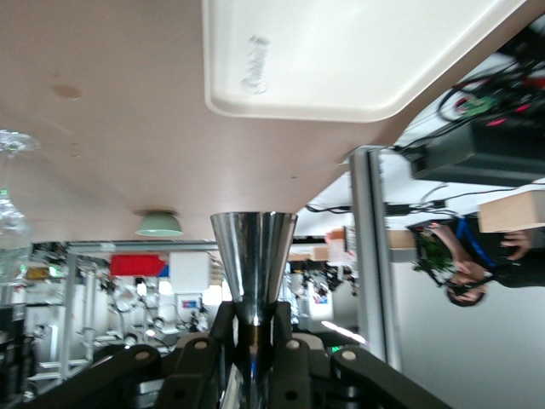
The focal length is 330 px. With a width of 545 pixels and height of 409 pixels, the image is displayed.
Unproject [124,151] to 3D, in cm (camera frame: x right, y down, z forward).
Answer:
(-23.3, -8.8, 50.8)

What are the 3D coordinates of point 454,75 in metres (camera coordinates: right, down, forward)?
(0.184, -0.137, 0.337)

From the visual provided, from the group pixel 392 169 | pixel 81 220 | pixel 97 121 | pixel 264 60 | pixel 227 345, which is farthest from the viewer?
pixel 81 220

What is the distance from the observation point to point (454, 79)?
34.7 cm

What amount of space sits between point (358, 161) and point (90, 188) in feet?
1.839

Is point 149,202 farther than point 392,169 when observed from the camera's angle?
Yes

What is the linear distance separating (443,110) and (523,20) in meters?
0.144

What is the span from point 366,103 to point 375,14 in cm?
13.8

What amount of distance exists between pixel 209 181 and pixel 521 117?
0.522 m

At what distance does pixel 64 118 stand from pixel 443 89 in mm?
445

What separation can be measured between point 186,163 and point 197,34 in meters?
0.321

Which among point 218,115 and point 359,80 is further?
point 218,115

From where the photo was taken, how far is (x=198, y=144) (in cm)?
49.2

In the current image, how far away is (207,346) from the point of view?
0.387 feet

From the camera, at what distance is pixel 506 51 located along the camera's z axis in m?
0.302

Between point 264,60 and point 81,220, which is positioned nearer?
point 264,60

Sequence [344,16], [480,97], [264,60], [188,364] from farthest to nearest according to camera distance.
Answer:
[480,97] > [264,60] > [344,16] > [188,364]

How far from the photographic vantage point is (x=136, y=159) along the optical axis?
0.543 meters

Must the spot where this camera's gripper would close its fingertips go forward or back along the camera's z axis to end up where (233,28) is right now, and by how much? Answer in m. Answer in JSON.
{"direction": "forward", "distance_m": 0.096}

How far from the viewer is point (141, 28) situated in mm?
260

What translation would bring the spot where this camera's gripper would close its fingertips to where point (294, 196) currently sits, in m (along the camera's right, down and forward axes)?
(0.059, -0.093, 0.686)

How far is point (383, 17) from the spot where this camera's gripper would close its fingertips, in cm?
24.9

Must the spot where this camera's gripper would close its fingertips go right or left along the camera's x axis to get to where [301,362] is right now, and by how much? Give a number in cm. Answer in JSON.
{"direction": "right", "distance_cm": 1.9}

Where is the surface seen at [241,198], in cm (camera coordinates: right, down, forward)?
(-8.5, -2.6, 83.7)

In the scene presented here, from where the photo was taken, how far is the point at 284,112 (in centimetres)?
38.8

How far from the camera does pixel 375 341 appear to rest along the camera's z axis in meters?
0.438

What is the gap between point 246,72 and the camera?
31.8 centimetres
